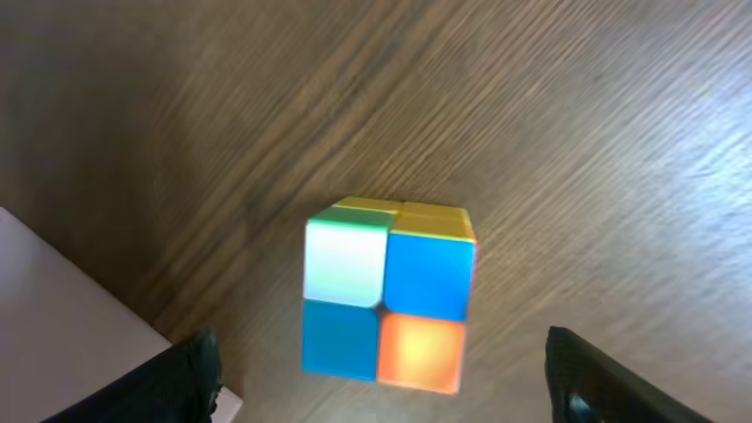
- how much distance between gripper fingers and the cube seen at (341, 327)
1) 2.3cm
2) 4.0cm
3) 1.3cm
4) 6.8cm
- 1)
